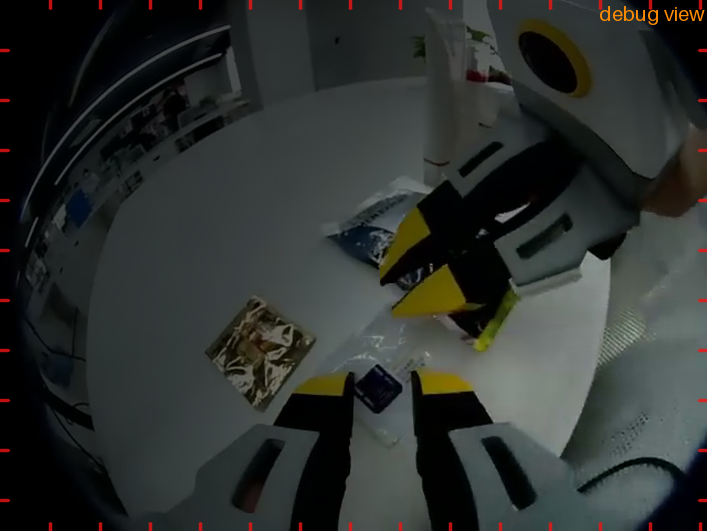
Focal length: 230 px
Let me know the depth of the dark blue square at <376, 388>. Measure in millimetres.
120 mm
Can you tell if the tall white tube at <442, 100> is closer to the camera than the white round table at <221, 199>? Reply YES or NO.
YES
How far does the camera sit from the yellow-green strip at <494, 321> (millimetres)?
138 mm
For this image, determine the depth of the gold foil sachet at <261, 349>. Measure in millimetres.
136 mm
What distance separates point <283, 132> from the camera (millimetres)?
421 mm
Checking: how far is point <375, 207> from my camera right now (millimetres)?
211 mm
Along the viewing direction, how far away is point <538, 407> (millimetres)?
100 mm
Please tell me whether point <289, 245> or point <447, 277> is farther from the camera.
point <289, 245>
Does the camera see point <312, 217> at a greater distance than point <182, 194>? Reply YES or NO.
NO
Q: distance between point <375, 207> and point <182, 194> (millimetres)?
383 mm
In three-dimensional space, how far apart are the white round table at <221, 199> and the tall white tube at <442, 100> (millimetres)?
295 mm
